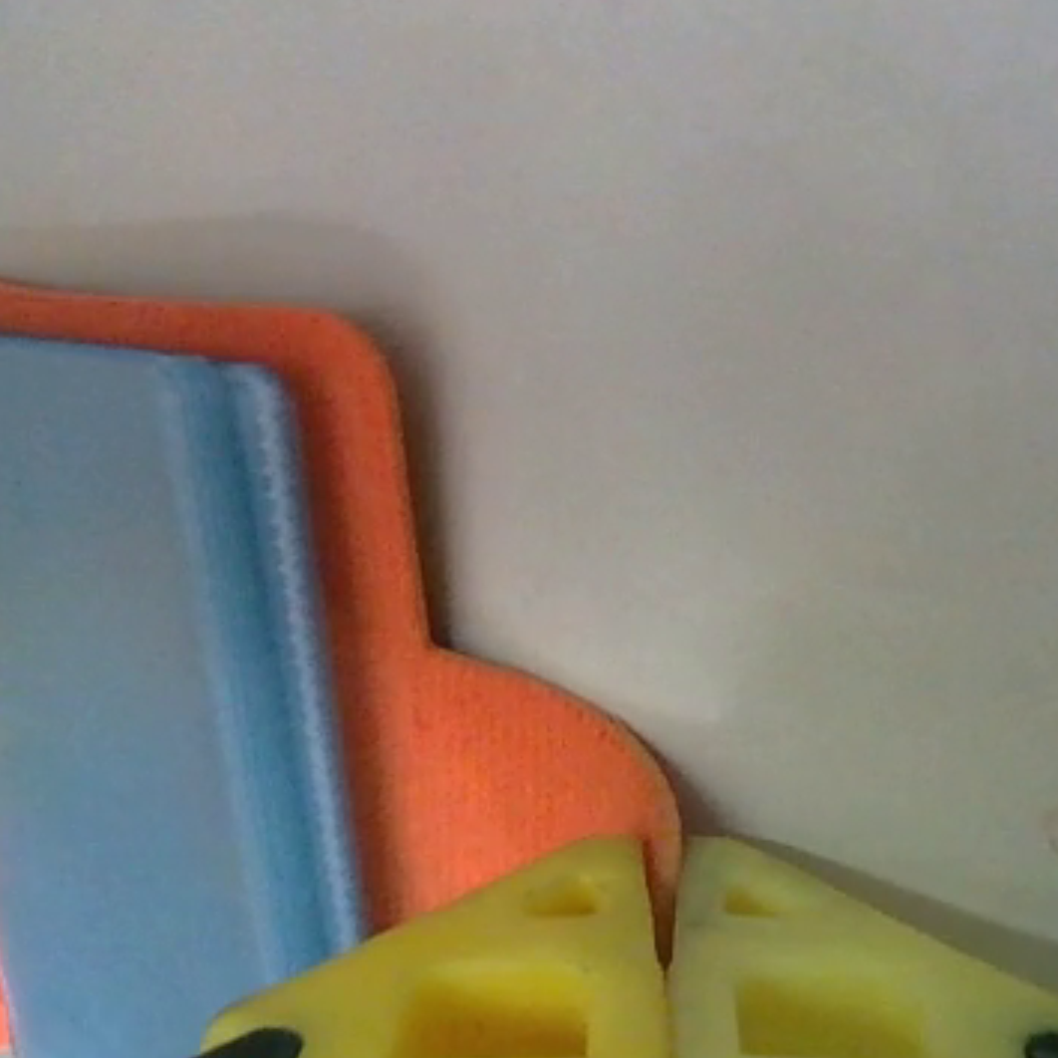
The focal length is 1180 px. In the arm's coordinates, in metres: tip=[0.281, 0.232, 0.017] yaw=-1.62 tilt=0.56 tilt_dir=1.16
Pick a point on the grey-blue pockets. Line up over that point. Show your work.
Grey-blue pockets: pixel (118, 721)
Where the gripper would land: (696, 869)
Error right in the image ≈ -0.057 m
Error up in the image ≈ 0.003 m
Image right, in the arm's axes = (cos(yaw), sin(yaw)) = (cos(-1.62), sin(-1.62)) = (-0.049, -0.999)
Image up, in the arm's axes = (-sin(yaw), cos(yaw)) = (0.999, -0.049)
Move = error right × image right + error up × image up = -0.057 × (-0.049, -0.999) + 0.003 × (0.999, -0.049) = (0.006, 0.057) m
Target = tip + move = (0.281, 0.232) + (0.006, 0.057) = (0.287, 0.289) m
Distance to move = √(0.006² + 0.057²) = 0.057 m
Already lined up (within 0.02 m)? 0.057 ≥ 0.02, so no
